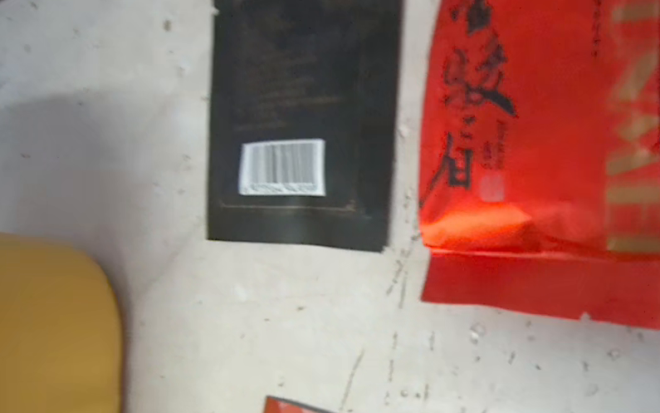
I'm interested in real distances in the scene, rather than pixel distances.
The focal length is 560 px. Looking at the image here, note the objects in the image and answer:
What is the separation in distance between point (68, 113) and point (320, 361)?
0.176m

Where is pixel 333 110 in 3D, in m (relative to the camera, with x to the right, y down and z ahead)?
(0.002, -0.027, 0.176)

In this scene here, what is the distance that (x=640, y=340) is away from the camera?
4.66 inches

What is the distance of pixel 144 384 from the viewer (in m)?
0.229

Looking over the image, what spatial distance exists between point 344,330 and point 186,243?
79 millimetres

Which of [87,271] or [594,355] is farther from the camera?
[87,271]

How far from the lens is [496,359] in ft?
0.456

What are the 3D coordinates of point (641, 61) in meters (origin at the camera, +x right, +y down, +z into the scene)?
(0.063, -0.027, 0.108)

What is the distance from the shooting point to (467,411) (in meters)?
0.143

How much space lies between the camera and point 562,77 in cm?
11.6

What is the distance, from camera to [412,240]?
0.159 metres

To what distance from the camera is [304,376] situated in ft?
0.589

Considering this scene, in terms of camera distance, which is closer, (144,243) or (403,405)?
(403,405)

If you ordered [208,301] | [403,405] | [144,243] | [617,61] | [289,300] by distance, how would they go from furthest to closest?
[144,243] → [208,301] → [289,300] → [403,405] → [617,61]

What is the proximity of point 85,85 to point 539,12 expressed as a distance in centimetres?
21.4

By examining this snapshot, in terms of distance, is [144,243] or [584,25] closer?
[584,25]

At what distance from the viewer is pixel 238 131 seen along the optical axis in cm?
20.3

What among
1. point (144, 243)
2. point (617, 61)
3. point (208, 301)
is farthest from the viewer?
point (144, 243)

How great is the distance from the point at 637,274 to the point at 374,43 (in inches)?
3.88

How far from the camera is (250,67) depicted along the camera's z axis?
202 millimetres

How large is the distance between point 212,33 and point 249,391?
121 mm

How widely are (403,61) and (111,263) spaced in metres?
0.152

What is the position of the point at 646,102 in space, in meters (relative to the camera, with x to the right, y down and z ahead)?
(0.064, -0.019, 0.106)
